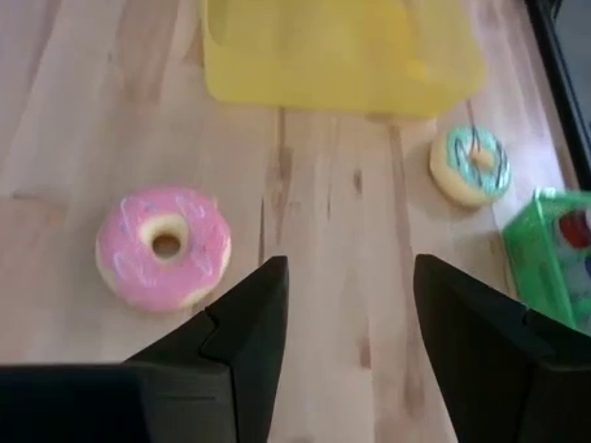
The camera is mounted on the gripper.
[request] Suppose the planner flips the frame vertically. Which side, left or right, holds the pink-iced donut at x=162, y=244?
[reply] left
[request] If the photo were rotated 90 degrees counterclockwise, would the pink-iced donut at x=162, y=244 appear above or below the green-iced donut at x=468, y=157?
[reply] below
